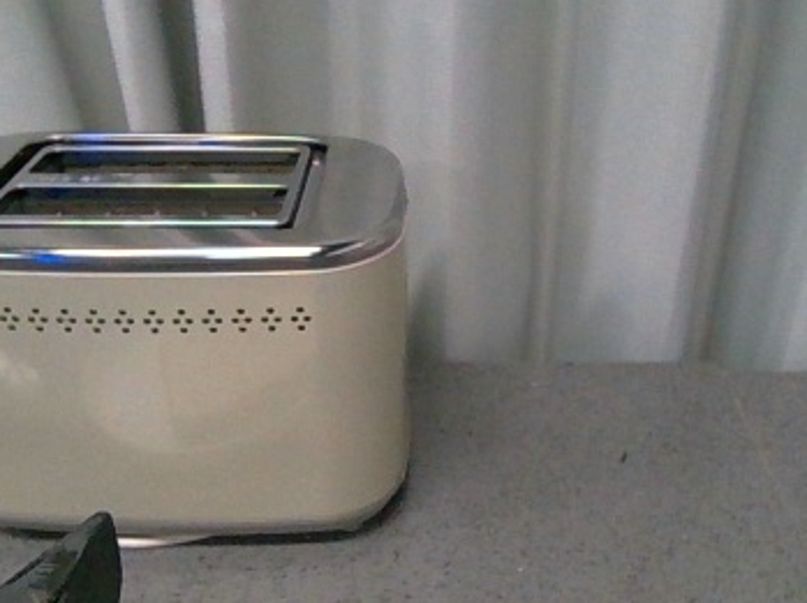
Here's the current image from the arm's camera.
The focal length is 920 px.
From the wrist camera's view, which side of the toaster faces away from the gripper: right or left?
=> left
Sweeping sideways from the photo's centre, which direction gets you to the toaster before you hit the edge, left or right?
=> left
